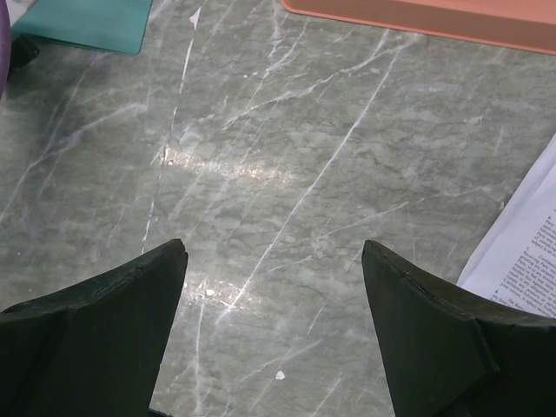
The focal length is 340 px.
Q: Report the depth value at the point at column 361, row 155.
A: 13.1 in
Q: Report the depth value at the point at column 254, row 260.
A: 13.5 in
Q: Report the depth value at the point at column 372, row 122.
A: 13.1 in
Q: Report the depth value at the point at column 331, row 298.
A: 13.0 in
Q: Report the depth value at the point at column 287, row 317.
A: 13.2 in
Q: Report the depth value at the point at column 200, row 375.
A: 13.6 in
